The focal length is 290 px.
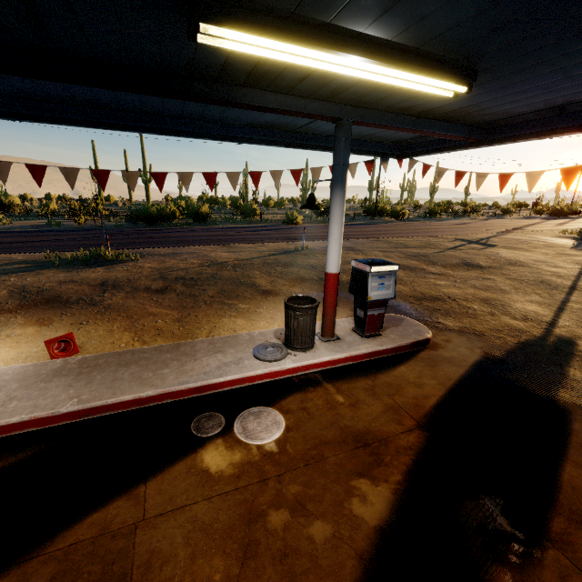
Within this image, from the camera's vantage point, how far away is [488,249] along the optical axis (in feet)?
52.3

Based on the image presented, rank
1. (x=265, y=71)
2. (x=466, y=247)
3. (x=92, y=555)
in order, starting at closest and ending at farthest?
1. (x=92, y=555)
2. (x=265, y=71)
3. (x=466, y=247)

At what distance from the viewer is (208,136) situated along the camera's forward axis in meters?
6.03

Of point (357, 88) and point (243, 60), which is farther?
point (357, 88)

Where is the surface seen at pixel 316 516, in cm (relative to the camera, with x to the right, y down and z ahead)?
(24, 215, 277)

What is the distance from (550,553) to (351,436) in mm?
1961

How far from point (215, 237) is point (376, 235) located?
1059 cm

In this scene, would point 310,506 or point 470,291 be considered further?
point 470,291

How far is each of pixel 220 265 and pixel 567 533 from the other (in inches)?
416

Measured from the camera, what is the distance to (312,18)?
94.8 inches

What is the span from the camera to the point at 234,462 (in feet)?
10.9

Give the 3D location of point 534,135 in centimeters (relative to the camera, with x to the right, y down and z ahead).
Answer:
(419, -269, 501)

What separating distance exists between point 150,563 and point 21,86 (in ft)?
20.4

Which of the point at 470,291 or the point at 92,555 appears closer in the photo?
the point at 92,555

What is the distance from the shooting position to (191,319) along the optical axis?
690 centimetres

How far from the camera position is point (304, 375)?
4988mm

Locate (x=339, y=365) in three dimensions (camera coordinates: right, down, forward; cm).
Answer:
(89, 135, 530)

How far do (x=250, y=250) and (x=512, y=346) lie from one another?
10.7 m

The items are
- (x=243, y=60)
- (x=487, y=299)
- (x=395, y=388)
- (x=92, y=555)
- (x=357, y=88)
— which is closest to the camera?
(x=92, y=555)

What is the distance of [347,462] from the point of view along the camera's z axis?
11.0 feet

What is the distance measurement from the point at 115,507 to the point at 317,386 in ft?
9.47

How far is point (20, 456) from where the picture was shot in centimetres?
329

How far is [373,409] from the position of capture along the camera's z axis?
422 cm
